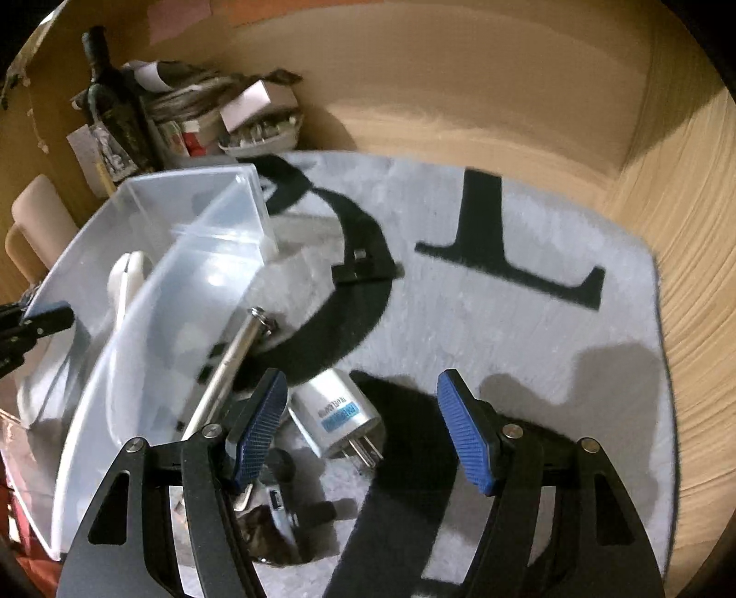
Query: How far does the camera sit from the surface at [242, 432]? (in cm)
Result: 6.8 cm
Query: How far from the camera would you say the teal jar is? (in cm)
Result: I can't see the teal jar here.
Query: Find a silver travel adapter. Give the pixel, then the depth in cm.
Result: [336, 419], 10.9 cm
